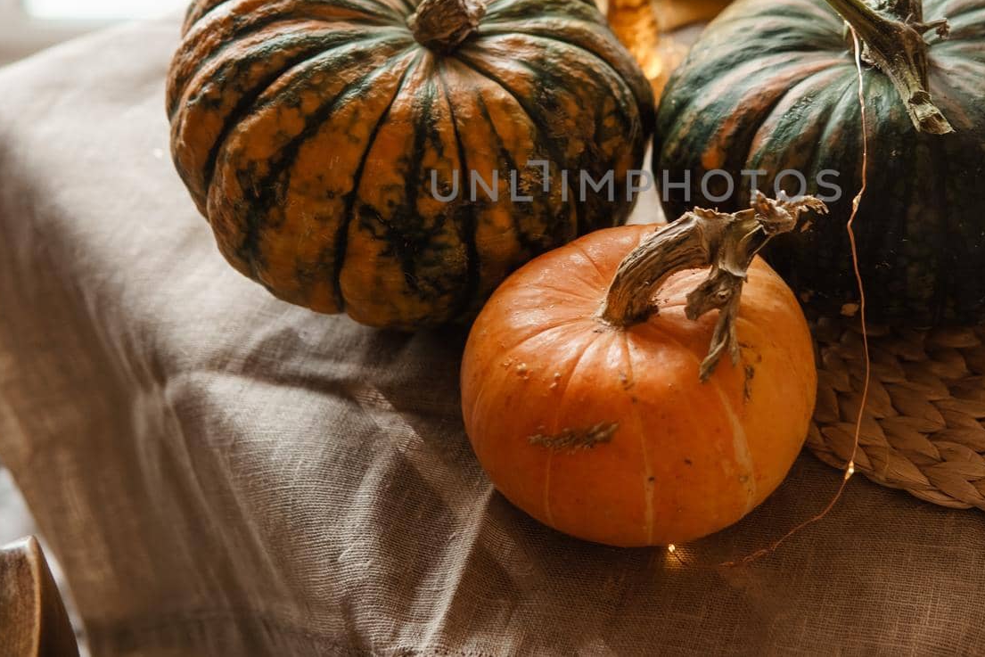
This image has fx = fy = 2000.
Input: For my lab report, what is the width of the small orange pumpkin at column 644, row 378 (millimeters)? No need to be exact. Return JSON.
Output: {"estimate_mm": 165}
